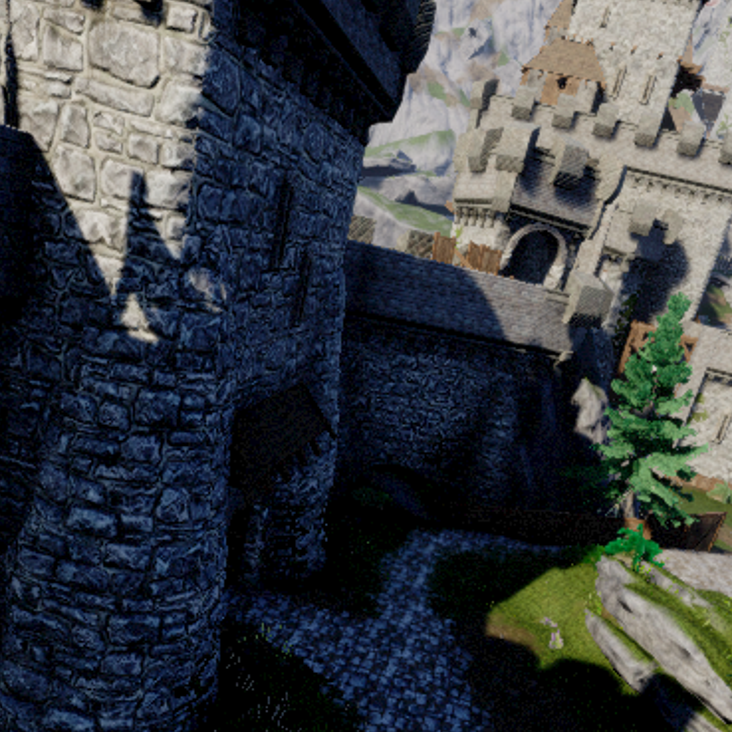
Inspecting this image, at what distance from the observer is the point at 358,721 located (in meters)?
14.0

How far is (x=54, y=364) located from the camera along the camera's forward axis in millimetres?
11543

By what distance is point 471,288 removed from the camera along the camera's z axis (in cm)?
2737

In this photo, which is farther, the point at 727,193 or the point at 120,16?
the point at 727,193

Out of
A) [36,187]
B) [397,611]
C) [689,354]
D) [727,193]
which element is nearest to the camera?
[36,187]

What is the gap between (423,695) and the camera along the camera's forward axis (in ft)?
50.2

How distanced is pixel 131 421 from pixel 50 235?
3.34 meters

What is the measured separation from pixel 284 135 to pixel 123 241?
4.31 metres

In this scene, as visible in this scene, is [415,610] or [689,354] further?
[689,354]

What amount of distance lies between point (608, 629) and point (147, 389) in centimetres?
1537

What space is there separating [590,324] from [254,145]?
2068cm

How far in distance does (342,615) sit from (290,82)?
45.3 feet

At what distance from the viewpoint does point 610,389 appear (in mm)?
50376

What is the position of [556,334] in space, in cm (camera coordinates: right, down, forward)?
(871, -129, 2914)

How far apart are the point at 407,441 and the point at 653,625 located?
45.5ft

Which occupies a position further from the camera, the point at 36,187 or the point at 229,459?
the point at 229,459

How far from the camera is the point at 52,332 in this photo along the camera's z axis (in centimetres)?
1147

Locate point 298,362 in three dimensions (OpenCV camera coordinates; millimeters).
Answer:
(-1864, -6, 18049)

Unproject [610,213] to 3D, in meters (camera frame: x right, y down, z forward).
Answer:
(16.79, -10.15, 44.93)

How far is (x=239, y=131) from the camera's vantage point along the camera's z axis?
1162cm

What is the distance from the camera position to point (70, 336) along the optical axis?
1140cm

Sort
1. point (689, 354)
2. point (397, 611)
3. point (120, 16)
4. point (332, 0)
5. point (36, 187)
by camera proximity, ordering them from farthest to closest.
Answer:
1. point (689, 354)
2. point (397, 611)
3. point (332, 0)
4. point (36, 187)
5. point (120, 16)

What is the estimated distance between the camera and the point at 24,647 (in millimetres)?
11667
